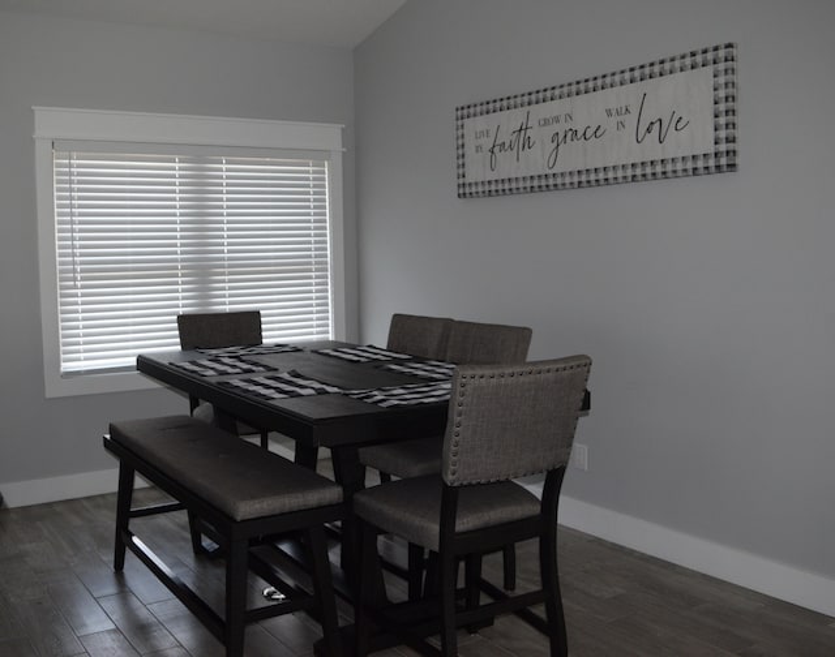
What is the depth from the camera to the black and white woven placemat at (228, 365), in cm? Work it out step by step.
Edge pixels: (175, 366), (268, 366)
Physical size across the view: about 35.5 cm
Size in pixels = 268 - 175 = 93 px
Focal length: about 910 px
Depth = focal length * physical size / size in pixels = 910 * 35.5 / 93 = 347.4 cm
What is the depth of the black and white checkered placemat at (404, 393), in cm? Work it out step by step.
Edge pixels: (347, 396), (451, 384)
Physical size across the view: about 32.6 cm
Size in pixels = sqrt((451 - 347)^2 + (396 - 384)^2) = 105 px
Depth = focal length * physical size / size in pixels = 910 * 32.6 / 105 = 282.5 cm
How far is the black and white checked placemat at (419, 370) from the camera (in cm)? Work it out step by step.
Edge pixels: (383, 365), (454, 372)
Physical size across the view: about 26.3 cm
Size in pixels = sqrt((454 - 383)^2 + (372 - 365)^2) = 71 px
Depth = focal length * physical size / size in pixels = 910 * 26.3 / 71 = 337.1 cm
